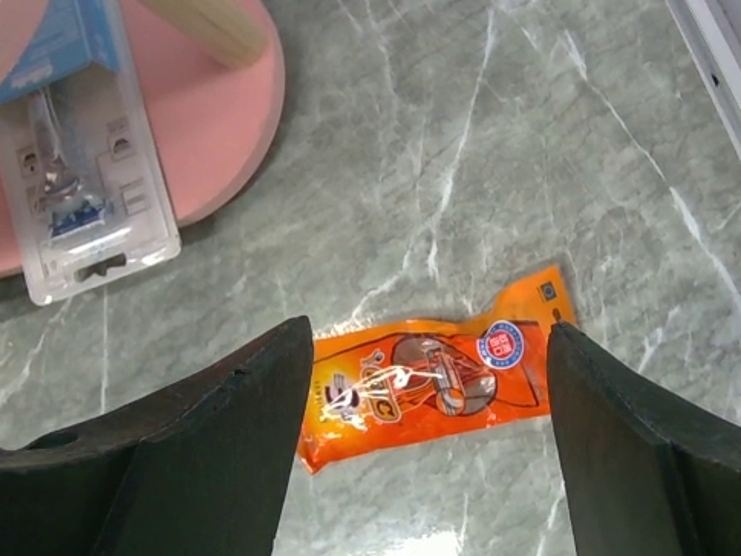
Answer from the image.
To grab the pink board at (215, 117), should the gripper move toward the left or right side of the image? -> Left.
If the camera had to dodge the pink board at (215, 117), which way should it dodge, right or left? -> Right.
